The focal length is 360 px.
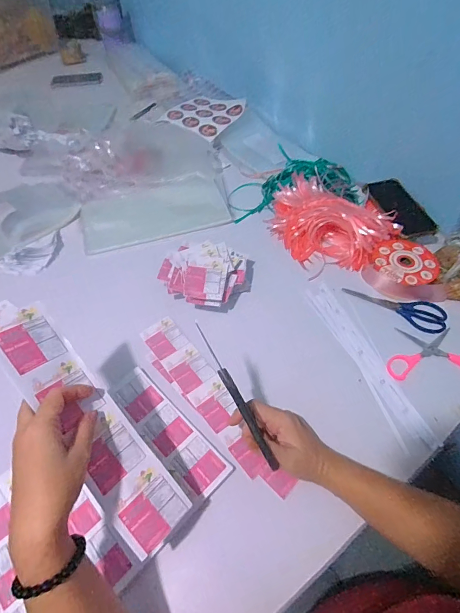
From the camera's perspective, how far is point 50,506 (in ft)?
0.968

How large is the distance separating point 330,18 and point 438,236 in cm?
52.3

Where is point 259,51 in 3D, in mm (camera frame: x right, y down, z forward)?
(78, -686, 961)

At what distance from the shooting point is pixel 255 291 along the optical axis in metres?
0.654

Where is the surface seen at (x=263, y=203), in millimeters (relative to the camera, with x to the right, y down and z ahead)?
(77, -233, 809)

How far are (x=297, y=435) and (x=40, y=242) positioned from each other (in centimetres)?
62.8

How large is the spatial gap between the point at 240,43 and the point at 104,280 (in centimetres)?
79.8

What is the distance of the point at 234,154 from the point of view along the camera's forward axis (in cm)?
92.9

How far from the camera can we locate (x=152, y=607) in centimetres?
38.4

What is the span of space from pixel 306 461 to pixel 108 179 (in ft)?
2.464

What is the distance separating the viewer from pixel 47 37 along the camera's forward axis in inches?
53.97

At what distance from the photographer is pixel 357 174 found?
83.0cm

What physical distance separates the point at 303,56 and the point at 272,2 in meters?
0.165

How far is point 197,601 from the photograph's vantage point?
39.1 cm

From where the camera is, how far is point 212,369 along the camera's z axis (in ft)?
1.828

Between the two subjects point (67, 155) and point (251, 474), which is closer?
point (251, 474)

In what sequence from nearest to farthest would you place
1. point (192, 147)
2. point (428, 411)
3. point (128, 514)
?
point (128, 514) < point (428, 411) < point (192, 147)

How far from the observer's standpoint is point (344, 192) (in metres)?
0.807

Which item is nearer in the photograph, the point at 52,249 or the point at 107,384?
the point at 107,384

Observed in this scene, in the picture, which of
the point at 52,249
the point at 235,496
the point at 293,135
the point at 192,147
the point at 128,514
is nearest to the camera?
the point at 128,514

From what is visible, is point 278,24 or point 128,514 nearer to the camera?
point 128,514

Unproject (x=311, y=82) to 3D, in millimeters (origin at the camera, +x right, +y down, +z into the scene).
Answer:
(195, -539, 860)

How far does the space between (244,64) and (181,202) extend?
0.534 metres
